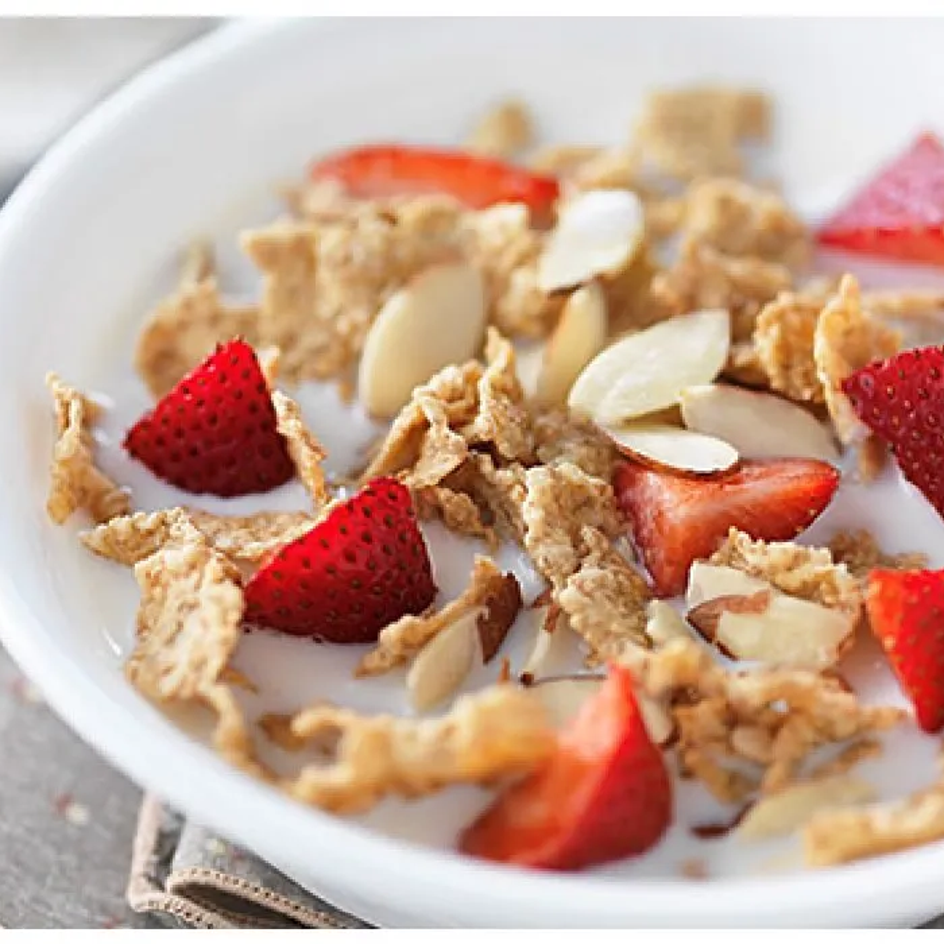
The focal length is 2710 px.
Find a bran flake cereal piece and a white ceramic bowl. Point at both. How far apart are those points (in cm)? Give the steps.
Bran flake cereal piece: at (750, 718), depth ≈ 28.2 cm
White ceramic bowl: at (221, 185), depth ≈ 35.2 cm
Offset in the image plane ≈ 8.6 cm
Depth offset = 35.2 − 28.2 = 7.0 cm
Total distance = √(offset in the image plane² + depth offset²) = √(8.6² + 7.0²) = 11.1 cm
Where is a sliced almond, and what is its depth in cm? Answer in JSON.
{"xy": [420, 335], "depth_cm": 32.3}
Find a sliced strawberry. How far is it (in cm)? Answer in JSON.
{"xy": [436, 175], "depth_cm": 35.3}
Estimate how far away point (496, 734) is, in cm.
27.2
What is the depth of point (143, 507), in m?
0.314
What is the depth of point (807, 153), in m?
0.357
